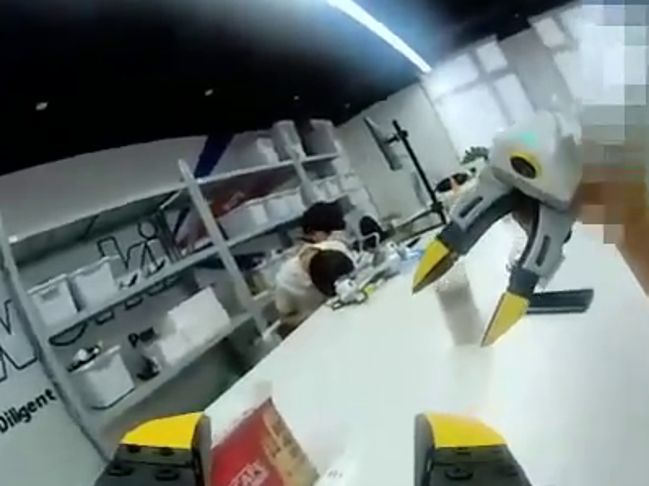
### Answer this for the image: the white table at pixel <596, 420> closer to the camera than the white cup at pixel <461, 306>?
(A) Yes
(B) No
A

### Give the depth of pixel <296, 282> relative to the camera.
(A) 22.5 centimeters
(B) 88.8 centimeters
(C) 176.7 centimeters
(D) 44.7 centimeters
C

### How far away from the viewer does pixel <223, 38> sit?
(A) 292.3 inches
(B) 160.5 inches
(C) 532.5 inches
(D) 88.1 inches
D

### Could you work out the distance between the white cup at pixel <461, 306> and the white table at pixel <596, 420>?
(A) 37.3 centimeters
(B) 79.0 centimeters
A

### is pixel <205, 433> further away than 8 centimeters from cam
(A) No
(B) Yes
B

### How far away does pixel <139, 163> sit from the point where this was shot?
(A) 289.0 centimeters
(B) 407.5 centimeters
A

